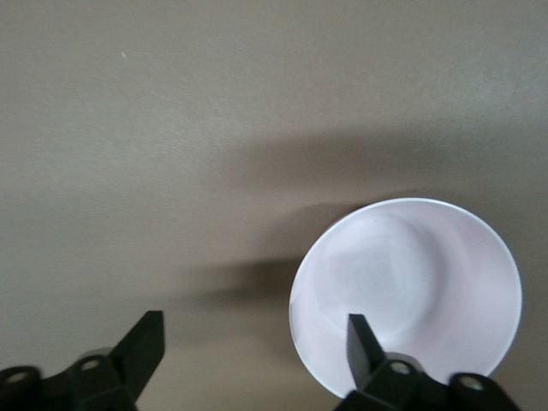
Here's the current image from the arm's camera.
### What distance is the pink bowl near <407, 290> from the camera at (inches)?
I'd say 8.3 in.

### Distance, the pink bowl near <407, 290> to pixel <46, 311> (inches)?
9.5 in or so.

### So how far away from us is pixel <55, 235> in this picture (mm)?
Approximately 214 mm.

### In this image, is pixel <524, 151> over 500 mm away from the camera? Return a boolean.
false

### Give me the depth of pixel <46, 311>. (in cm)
Its depth is about 22.3 cm.

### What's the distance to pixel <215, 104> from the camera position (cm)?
Around 19.9 cm.

